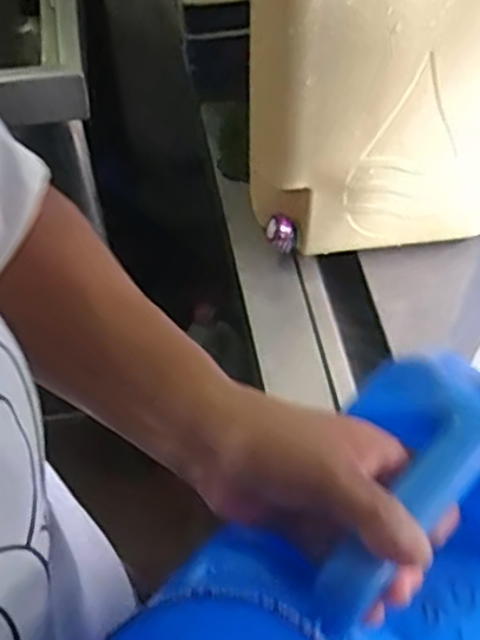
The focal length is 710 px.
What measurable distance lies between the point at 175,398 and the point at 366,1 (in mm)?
536

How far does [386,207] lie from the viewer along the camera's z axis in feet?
2.98

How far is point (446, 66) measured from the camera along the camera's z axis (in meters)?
0.79

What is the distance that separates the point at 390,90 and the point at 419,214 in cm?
17.9

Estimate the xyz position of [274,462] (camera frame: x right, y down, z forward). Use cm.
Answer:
(1.5, 6.3, 30.5)

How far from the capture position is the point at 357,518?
289 mm

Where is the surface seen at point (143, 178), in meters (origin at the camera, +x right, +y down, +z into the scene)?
(-0.177, -0.246, 1.396)

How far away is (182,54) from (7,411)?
3.272 ft

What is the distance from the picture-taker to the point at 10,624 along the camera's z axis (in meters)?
0.30

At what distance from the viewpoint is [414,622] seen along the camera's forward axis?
0.33 metres

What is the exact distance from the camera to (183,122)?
4.119ft

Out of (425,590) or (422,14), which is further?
(422,14)

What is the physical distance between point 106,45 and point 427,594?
1185 millimetres

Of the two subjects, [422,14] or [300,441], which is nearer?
[300,441]

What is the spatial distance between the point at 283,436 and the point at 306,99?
0.57m

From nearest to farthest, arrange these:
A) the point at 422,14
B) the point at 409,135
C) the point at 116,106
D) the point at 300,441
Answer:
1. the point at 300,441
2. the point at 422,14
3. the point at 409,135
4. the point at 116,106

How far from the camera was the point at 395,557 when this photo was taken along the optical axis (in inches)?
11.24

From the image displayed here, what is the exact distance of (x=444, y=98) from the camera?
0.82 metres

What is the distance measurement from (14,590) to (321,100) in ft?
2.10

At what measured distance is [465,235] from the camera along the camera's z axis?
3.243ft

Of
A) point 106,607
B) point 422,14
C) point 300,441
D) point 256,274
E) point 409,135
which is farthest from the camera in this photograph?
point 256,274

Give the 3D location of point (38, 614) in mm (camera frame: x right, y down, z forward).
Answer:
(-93, 135, 306)

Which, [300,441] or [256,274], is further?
[256,274]
